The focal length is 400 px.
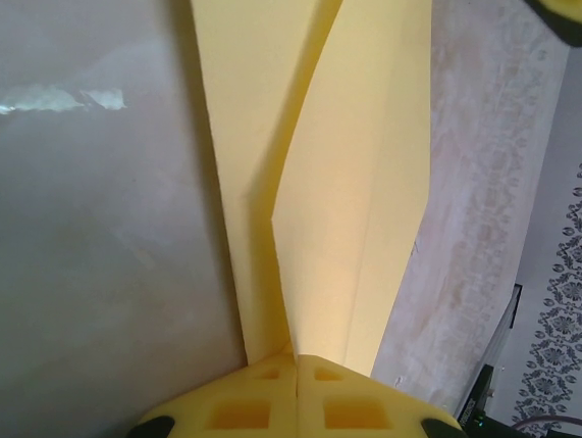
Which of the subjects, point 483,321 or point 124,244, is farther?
point 483,321

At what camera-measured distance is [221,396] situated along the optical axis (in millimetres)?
70

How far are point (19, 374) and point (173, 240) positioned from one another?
2.6 cm

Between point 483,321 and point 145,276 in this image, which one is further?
point 483,321

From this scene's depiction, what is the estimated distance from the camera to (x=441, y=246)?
0.638 ft

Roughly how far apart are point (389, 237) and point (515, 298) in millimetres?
590

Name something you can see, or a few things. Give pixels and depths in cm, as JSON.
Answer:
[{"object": "folded yellow paper", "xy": [321, 183], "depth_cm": 9.2}]

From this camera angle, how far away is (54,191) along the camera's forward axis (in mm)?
48

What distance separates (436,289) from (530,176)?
0.29 meters

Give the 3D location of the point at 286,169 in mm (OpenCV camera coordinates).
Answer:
(-1, -10, 81)

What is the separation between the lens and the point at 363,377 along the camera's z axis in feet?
0.25

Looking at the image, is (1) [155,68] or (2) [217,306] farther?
(2) [217,306]

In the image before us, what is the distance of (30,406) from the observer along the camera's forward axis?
0.168ft

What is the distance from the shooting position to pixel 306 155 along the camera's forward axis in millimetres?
86

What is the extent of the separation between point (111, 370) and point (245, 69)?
0.170ft

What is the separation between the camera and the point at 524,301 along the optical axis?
63.5cm

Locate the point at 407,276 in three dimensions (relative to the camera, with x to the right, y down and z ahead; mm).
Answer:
(47, 23, 162)

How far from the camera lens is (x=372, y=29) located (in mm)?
96
